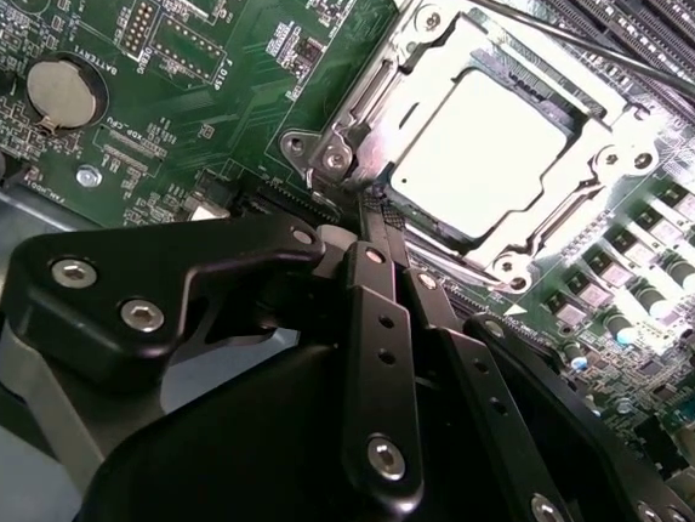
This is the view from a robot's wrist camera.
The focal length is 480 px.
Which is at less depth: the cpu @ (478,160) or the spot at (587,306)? the cpu @ (478,160)
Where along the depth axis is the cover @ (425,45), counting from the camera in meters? 0.129 meters
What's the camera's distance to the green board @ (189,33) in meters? 0.132 meters
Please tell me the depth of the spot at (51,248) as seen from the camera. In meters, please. 0.076 meters
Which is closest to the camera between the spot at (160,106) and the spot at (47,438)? the spot at (47,438)
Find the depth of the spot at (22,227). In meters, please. 0.152 meters
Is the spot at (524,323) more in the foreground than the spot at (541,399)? no
